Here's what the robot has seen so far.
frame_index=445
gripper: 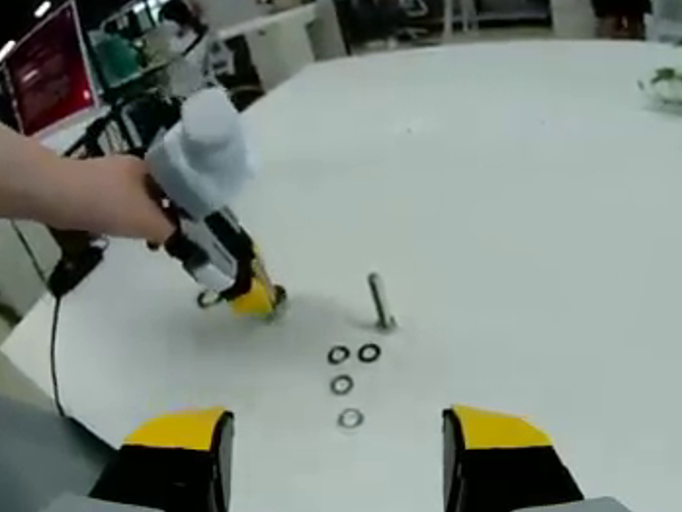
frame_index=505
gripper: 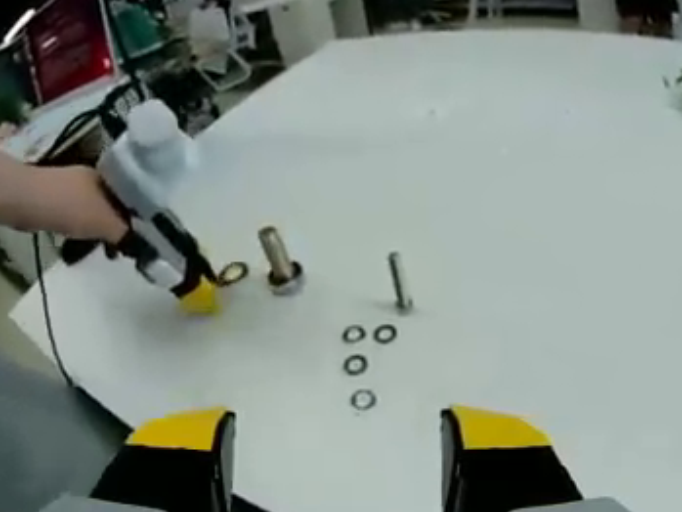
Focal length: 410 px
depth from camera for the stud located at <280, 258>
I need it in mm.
371 millimeters
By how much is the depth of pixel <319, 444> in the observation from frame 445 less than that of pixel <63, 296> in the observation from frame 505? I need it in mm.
209 millimeters
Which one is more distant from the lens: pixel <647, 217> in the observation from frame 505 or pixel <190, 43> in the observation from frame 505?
Pixel <190, 43> in the observation from frame 505
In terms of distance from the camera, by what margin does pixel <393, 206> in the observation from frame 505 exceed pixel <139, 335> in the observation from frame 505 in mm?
64 millimeters
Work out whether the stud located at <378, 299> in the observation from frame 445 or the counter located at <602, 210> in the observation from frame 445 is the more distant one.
The counter
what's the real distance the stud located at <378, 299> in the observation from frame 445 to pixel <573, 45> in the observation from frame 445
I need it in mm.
958 millimeters
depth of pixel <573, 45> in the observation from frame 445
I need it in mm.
843 millimeters
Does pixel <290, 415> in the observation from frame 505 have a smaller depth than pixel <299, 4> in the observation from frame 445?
Yes
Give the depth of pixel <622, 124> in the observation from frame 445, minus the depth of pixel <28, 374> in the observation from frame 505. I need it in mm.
124 millimeters
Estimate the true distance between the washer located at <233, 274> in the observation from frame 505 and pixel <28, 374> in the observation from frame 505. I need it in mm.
289 millimeters
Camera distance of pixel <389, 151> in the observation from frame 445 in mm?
599 millimeters
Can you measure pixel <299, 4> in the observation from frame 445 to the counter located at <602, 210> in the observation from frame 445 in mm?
4683 millimeters
